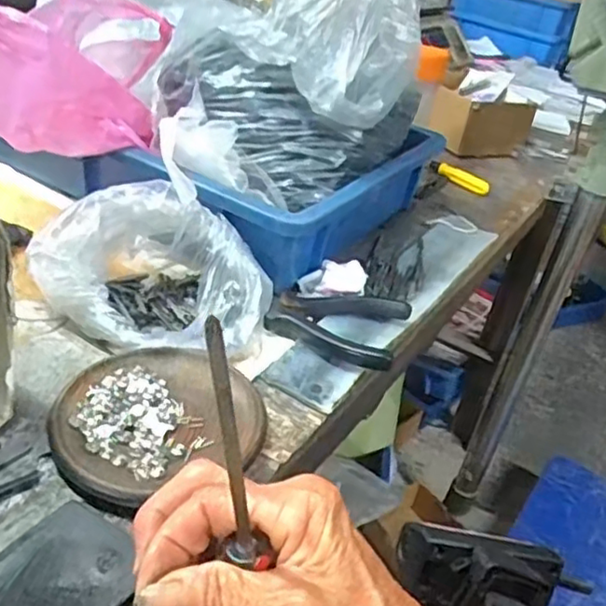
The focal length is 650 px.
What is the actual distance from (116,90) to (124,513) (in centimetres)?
34.9

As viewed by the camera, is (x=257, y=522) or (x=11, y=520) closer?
(x=257, y=522)

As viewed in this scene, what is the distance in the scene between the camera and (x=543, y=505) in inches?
42.12

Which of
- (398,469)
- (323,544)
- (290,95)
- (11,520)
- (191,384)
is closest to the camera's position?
(323,544)

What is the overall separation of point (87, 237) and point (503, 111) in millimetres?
592

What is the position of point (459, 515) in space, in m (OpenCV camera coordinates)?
(0.259, 0.351, 1.080)

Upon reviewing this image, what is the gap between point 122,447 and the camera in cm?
34.8

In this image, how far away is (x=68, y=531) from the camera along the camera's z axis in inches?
11.56

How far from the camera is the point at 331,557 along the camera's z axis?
0.227 meters

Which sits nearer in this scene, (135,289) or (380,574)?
(380,574)

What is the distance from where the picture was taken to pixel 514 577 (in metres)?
0.270

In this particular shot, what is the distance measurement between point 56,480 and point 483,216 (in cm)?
50.9

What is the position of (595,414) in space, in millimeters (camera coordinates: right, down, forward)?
(666, 254, 1483)

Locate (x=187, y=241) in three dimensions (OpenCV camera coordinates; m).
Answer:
(-0.082, -0.044, 0.463)

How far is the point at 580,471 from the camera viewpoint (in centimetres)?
115.4

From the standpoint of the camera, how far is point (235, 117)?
522mm

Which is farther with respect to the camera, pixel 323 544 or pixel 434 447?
pixel 434 447

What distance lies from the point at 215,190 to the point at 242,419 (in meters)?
0.180

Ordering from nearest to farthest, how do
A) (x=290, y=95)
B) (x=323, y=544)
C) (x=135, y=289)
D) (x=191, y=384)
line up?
(x=323, y=544) → (x=191, y=384) → (x=135, y=289) → (x=290, y=95)

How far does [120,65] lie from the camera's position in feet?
1.874

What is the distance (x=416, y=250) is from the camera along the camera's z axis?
1.881 ft

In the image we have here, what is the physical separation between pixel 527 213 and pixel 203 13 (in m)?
0.405

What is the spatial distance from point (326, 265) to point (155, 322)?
0.459ft
